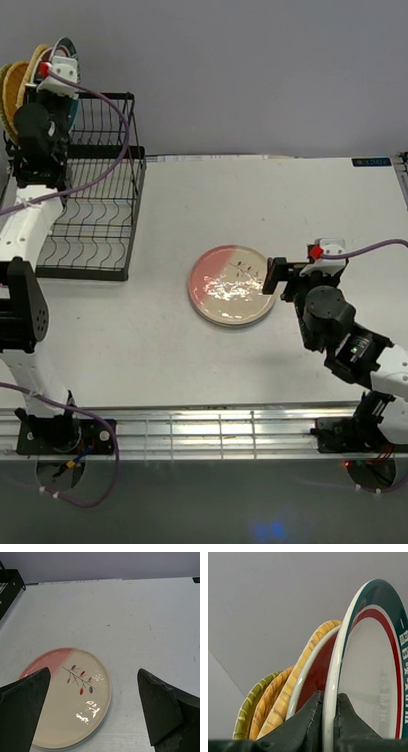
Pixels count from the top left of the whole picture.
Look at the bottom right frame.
Question: Taking 0.11 meters as the threshold, is the spot at pixel 385,736 beyond it from the camera? Write 1 for yes and 0 for no.
Answer: 1

Question: Which of the spot at pixel 382,561 and the teal-rimmed plate near 371,667 is at the front, depth-wise?
Answer: The teal-rimmed plate near 371,667.

Question: Tell me the distance between the camera and the spot at pixel 323,590.
Answer: 0.333 meters.

Question: Depth estimate for the spot at pixel 331,555, please.
Answer: 0.307 meters.

Question: Is the spot at pixel 299,667 further back in the scene than the spot at pixel 368,728? Write 1 for yes and 0 for no.
Answer: 1

Question: The spot at pixel 323,596: more than 0.45 meters from the lens or not? Write 1 for yes and 0 for no.
Answer: 0

